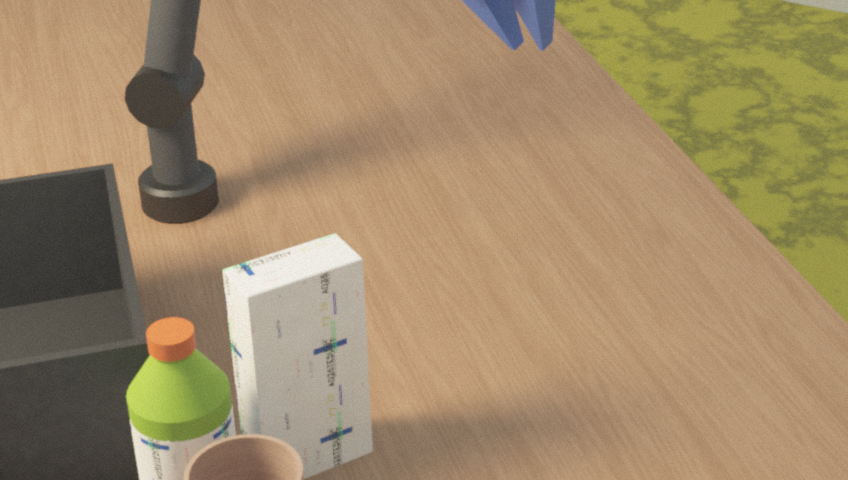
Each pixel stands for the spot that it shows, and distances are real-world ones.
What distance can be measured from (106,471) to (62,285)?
0.253 metres

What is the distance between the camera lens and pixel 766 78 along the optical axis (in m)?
3.486

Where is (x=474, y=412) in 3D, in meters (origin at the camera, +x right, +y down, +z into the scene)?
(0.038, 0.130, 1.099)

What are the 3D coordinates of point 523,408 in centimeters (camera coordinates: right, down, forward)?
(7.5, 12.7, 110.2)

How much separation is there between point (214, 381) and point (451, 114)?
635 mm

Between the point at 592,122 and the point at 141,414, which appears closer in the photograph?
the point at 141,414

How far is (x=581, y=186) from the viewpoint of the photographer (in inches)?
54.43

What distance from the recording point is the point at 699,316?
1198 mm

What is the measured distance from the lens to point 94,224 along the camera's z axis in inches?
47.55

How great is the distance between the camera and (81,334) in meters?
1.190

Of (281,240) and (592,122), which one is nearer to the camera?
(281,240)

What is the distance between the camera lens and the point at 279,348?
38.24 inches

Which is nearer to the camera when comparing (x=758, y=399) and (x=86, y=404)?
(x=86, y=404)

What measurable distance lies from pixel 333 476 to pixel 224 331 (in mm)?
205

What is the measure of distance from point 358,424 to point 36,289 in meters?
0.345

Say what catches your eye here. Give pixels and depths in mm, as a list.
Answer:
- bottle (176, 402): 925 mm

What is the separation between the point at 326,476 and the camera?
41.00 inches

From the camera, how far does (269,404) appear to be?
98.9 cm
